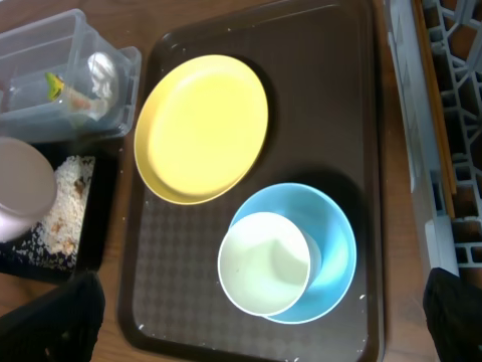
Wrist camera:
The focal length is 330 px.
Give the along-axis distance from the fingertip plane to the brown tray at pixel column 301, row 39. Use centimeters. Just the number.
33.6

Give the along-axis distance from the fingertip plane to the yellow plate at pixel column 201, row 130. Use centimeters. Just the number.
31.9

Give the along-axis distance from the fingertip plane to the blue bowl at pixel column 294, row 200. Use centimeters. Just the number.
20.7

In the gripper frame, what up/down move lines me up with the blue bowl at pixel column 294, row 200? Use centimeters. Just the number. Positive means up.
-7.8

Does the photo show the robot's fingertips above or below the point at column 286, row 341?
above

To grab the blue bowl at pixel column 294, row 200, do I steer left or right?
right

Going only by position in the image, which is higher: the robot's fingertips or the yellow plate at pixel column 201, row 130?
the yellow plate at pixel column 201, row 130

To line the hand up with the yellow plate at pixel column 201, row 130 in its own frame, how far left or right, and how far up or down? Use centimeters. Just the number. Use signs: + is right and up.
[-7.1, -4.1]

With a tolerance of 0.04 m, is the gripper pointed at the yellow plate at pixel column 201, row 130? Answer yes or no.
no

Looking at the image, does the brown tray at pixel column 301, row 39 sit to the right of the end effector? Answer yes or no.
yes

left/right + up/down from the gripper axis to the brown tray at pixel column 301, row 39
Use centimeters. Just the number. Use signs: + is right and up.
[4.9, 6.2]

